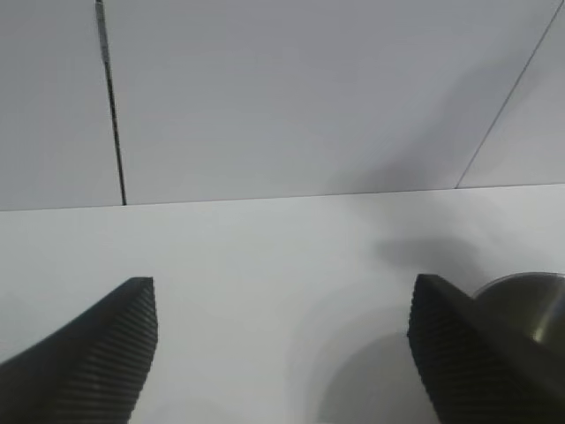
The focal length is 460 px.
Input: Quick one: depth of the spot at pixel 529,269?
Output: 49.3 centimetres.
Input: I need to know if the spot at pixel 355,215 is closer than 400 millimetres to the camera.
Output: Nope.
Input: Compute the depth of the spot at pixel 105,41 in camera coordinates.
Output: 36.1 centimetres.
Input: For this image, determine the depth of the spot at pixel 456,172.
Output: 57.8 centimetres.
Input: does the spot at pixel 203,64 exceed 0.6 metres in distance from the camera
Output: Nope.
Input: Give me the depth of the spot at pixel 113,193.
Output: 46.0 centimetres.
